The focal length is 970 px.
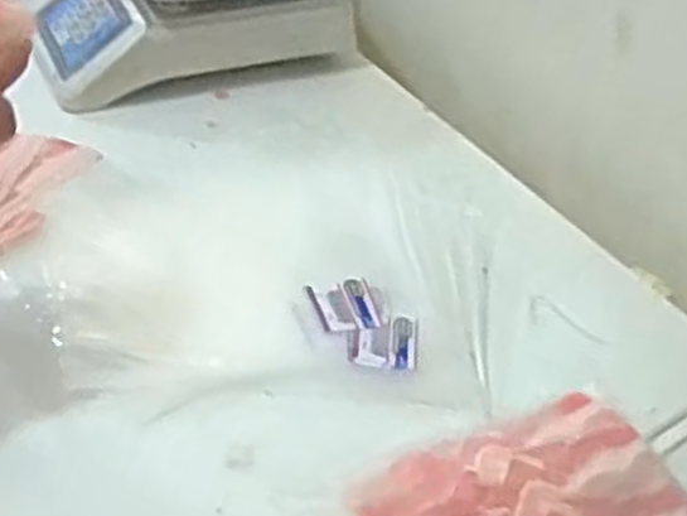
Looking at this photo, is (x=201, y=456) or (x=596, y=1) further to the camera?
(x=596, y=1)

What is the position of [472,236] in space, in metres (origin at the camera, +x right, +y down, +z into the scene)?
(0.112, -0.020, 0.902)

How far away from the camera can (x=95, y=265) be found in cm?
78.1

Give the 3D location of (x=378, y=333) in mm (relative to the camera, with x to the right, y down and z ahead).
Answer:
(26, 60, 787)

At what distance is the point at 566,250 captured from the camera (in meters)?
0.92

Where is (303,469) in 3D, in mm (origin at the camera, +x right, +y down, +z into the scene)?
(-30, 149, 693)

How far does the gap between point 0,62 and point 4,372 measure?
235 mm

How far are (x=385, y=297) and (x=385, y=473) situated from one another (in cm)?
16.7

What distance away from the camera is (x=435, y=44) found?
1.11m

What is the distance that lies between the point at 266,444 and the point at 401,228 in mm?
258

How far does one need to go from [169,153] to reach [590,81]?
41.6 cm

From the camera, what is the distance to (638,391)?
0.82m

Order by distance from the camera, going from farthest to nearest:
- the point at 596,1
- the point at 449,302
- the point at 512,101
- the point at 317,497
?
the point at 512,101 → the point at 596,1 → the point at 449,302 → the point at 317,497

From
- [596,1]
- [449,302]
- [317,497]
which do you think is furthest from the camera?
[596,1]

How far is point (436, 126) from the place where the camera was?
1.01 metres

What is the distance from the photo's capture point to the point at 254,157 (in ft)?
2.98

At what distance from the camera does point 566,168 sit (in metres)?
1.05

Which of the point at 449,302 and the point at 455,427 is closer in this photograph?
the point at 455,427

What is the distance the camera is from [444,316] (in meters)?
0.82

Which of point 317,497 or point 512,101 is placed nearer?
point 317,497

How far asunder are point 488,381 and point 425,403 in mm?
70

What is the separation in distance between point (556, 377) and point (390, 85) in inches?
15.06

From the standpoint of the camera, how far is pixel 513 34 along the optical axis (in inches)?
40.81
